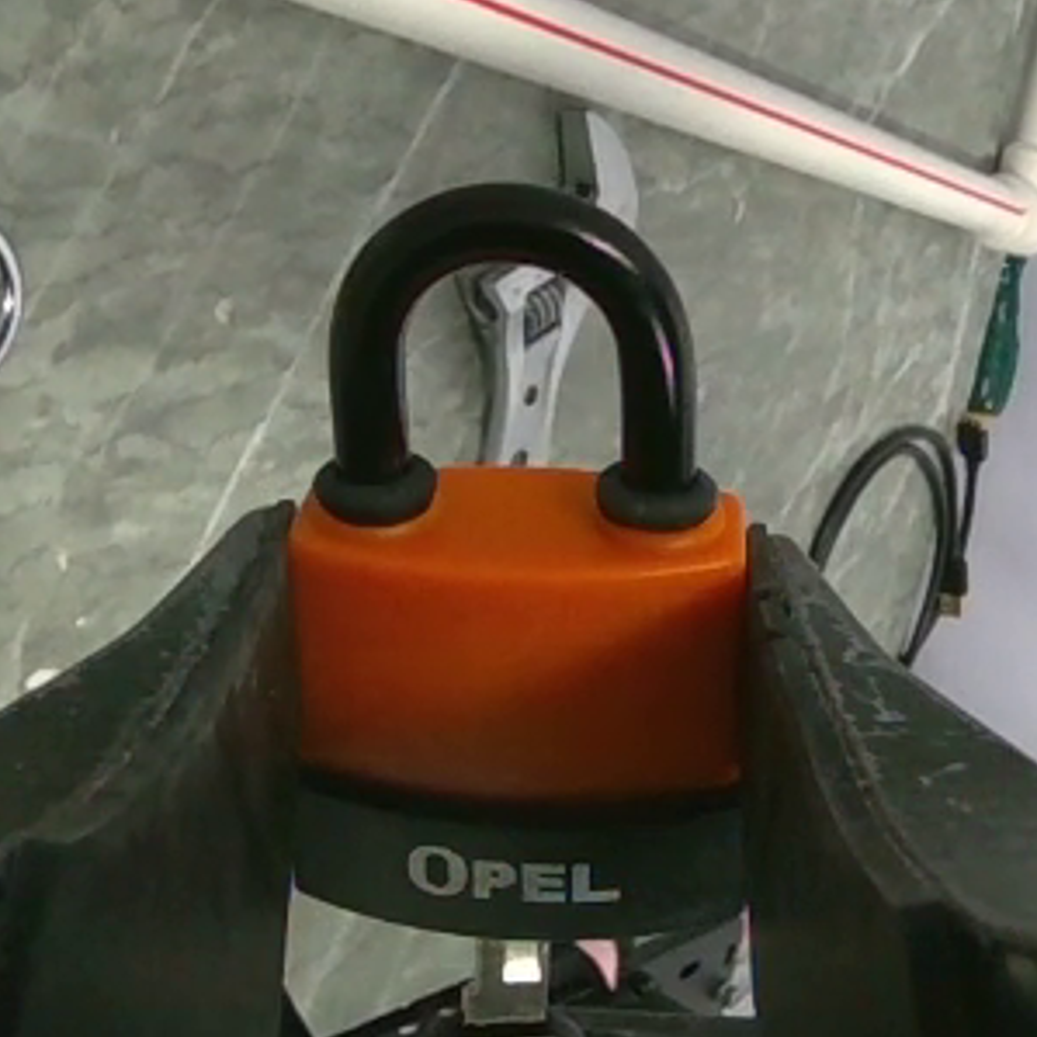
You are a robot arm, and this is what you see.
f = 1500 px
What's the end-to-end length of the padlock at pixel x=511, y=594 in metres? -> approx. 0.069 m
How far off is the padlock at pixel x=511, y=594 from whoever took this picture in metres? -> approx. 0.130 m
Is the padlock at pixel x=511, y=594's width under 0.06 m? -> yes
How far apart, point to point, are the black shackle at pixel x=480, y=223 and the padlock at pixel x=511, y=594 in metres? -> approx. 0.032 m
